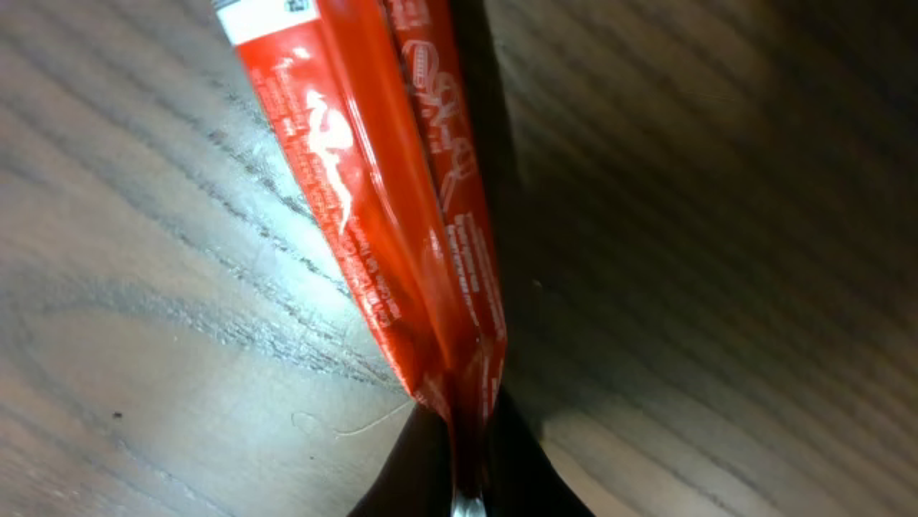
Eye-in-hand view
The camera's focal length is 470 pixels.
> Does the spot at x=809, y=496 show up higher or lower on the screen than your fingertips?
Lower
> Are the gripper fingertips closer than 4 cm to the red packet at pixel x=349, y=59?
Nope
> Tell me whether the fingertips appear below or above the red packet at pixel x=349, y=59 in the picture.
Below
